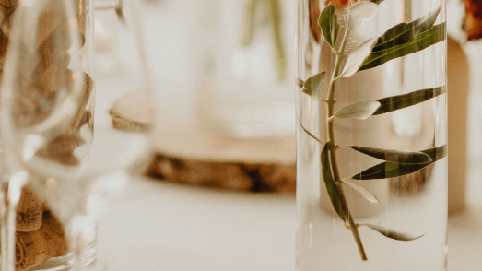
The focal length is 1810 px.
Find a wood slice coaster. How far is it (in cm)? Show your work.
Pixel: (219, 159)
Edge pixels: (153, 146), (295, 171)
Apparent size = √((295 - 153)² + (171 - 146)²) = 144 px
Physical size ≈ 8.6 cm
Depth = focal length · physical size / apparent size = 1810 · 8.6 / 144 = 108.1 cm
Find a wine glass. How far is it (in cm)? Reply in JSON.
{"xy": [84, 205], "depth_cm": 77.9}
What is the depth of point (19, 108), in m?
0.76
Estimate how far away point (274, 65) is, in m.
1.13
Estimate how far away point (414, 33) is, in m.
0.87
